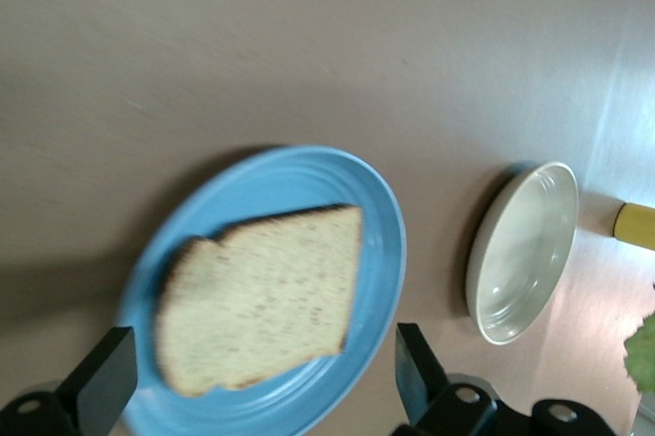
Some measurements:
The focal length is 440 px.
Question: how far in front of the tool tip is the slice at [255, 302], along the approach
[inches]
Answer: 3.6 inches

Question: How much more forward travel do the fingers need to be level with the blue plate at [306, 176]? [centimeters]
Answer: 10.8 centimeters

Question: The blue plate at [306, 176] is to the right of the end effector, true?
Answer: yes

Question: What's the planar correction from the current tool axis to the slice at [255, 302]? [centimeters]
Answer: left by 1.3 centimeters and down by 2.4 centimeters

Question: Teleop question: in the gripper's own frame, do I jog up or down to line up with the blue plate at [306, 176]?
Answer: up

